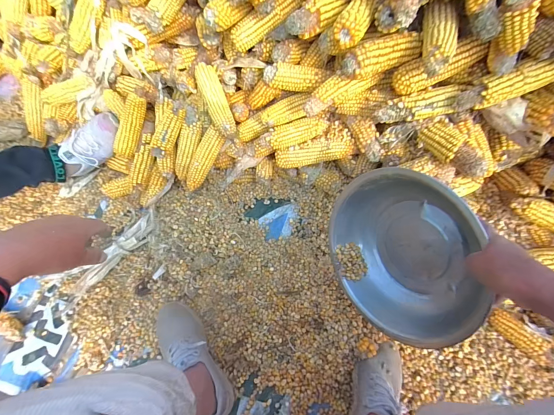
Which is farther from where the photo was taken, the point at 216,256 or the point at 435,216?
the point at 216,256

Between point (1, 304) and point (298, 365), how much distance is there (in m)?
0.500

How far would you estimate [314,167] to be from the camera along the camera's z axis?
668 millimetres

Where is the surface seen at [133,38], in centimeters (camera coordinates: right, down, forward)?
(-33.5, -39.5, 63.4)

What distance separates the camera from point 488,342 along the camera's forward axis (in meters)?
0.580

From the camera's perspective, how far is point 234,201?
753mm

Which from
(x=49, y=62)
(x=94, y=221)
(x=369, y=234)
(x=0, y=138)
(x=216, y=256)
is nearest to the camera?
(x=94, y=221)

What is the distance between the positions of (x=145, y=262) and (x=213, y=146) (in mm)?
343

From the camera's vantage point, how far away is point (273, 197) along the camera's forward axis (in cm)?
75.2

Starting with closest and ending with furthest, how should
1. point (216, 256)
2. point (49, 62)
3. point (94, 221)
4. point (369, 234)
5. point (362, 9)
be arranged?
point (94, 221) < point (362, 9) < point (369, 234) < point (216, 256) < point (49, 62)

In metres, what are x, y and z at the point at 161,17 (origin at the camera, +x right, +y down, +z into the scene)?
(-0.246, -0.403, 0.578)

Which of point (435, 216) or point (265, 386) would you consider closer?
point (435, 216)

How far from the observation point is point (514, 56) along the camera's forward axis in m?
0.405

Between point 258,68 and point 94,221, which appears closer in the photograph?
point 94,221

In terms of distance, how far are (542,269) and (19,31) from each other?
4.033 feet

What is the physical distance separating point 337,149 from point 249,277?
0.359 m

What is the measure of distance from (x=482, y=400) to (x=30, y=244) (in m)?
0.779

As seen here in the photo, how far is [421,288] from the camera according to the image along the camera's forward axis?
479mm

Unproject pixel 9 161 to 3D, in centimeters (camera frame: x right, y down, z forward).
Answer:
(-61.4, -10.6, 62.4)

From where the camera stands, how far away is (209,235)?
2.173 feet

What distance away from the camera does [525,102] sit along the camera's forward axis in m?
0.468

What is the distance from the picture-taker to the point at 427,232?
18.24 inches

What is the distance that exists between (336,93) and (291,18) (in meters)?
0.143
